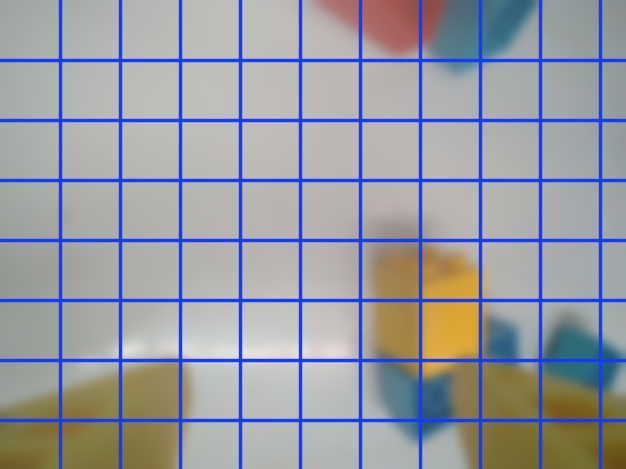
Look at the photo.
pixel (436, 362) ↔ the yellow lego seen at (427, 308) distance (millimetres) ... 23
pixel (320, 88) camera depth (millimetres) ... 143
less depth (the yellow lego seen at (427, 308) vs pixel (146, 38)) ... pixel (146, 38)
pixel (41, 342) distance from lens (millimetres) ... 118
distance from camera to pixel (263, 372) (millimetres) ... 151
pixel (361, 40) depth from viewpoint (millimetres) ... 147
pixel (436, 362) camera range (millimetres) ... 145
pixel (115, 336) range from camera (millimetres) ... 126
